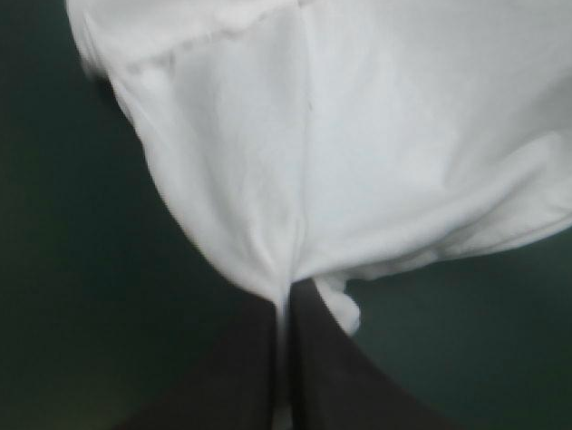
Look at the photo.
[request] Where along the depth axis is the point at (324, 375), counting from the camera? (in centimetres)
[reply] 7.5cm
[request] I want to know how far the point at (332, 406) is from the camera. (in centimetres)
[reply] 6.5cm
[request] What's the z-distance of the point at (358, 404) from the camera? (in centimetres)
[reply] 6.6cm
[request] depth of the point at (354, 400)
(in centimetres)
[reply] 6.7cm
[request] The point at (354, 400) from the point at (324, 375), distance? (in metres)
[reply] 0.008m
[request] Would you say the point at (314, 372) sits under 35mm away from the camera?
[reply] nope
